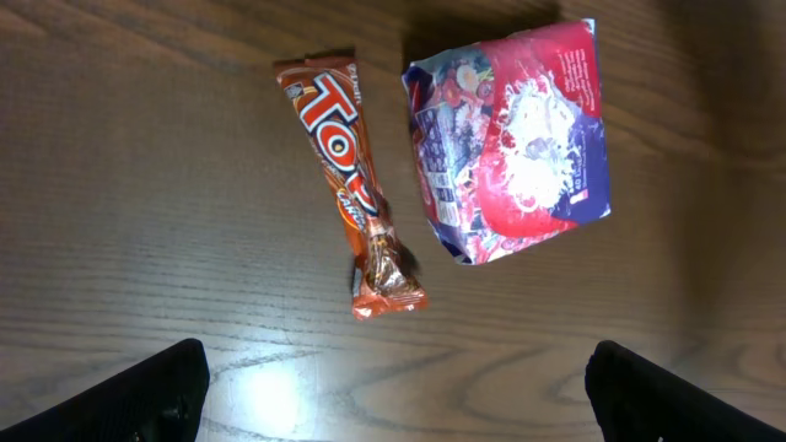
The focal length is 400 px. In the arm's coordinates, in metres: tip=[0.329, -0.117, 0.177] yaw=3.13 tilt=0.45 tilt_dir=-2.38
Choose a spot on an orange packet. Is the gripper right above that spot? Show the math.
Orange packet: pixel (317, 80)
Where the gripper would land: (305, 231)
Gap right in the picture: about 0.006 m
Gap up in the picture: about 0.094 m
Picture right, in the arm's axes = (cos(yaw), sin(yaw)) = (cos(3.13), sin(3.13)) = (-1.000, 0.012)
Picture up, in the arm's axes = (-sin(yaw), cos(yaw)) = (-0.012, -1.000)
Move = gap right * picture right + gap up * picture up = 0.006 * (-1.000, 0.012) + 0.094 * (-0.012, -1.000) = (-0.007, -0.094) m
Target = tip + move = (0.329, -0.117) + (-0.007, -0.094) = (0.322, -0.211) m
Distance to move = sqrt((-0.007)^2 + (-0.094)^2) = 0.094 m
Lined up (within 0.02 m)? 0.094 >= 0.02, so no
